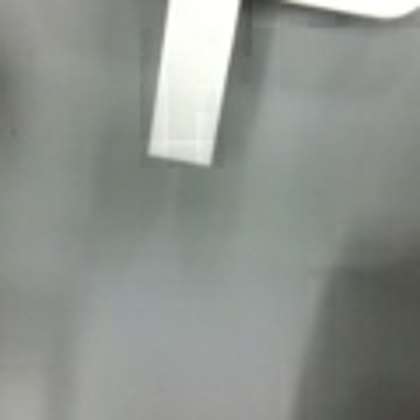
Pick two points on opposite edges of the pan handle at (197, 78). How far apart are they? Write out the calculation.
Real span ≈ 1.9 cm
Endpoints: (157, 72), (223, 83)
Apparent span = √((223 - 157)² + (83 - 72)²) = 67 px
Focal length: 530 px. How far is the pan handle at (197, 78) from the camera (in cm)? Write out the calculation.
Distance from the camera = focal length · real span / apparent span = 530 · 1.9 / 67 = 15.0 cm
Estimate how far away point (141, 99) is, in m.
0.228
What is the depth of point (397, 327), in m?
0.263
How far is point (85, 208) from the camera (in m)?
0.244
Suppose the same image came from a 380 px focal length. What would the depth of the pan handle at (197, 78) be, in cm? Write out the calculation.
Distance from the camera = focal length · real span / apparent span = 380 · 1.9 / 67 = 10.8 cm
